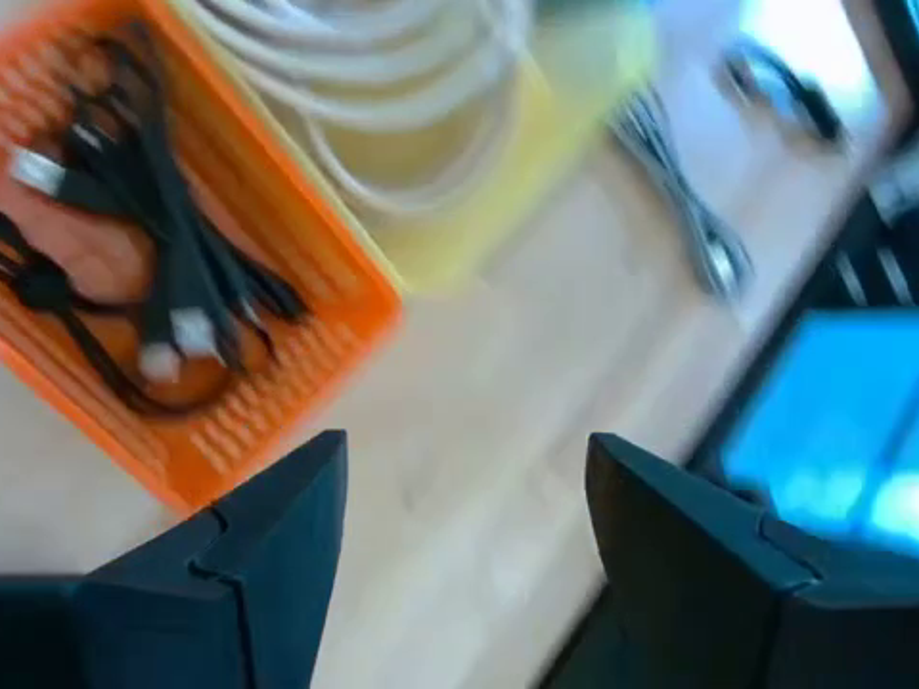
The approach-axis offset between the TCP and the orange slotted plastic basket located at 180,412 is 0.12 m.
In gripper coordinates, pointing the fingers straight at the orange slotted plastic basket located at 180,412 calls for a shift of 0.10 m left and 0.05 m down.
